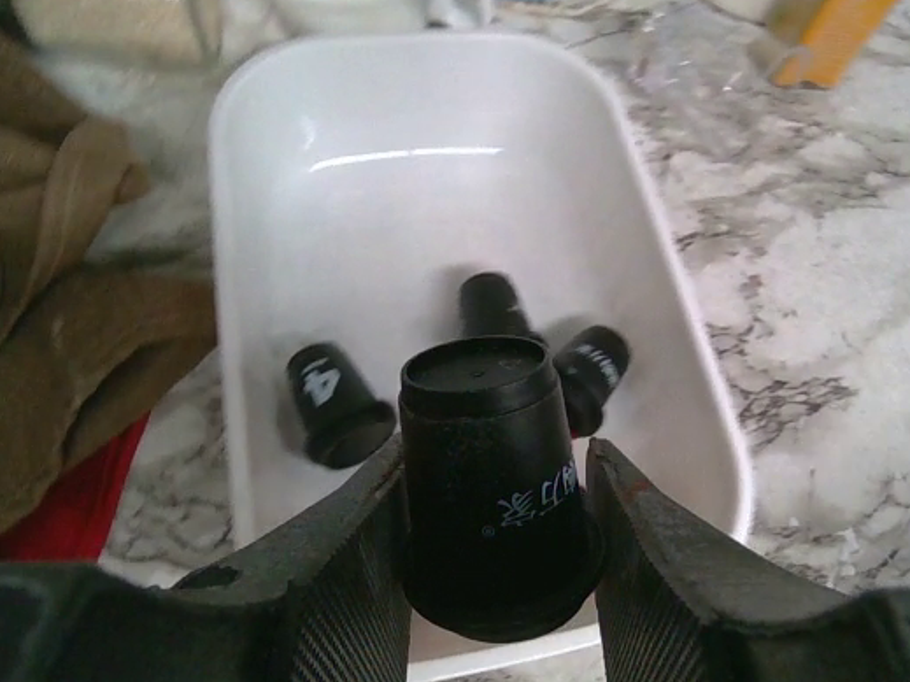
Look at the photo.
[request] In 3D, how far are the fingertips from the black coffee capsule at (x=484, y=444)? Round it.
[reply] About 0.03 m from the black coffee capsule at (x=484, y=444).
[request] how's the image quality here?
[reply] a bit soft and grainy
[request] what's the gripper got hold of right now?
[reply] it's holding a small black capsule-like container with white writing on it.
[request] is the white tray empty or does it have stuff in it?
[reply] it isn't empty, there are a few small items lying in it.
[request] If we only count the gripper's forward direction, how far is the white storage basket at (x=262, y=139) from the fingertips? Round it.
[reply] Around 0.17 m forward.
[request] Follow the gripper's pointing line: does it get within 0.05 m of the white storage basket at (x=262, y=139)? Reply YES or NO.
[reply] NO.
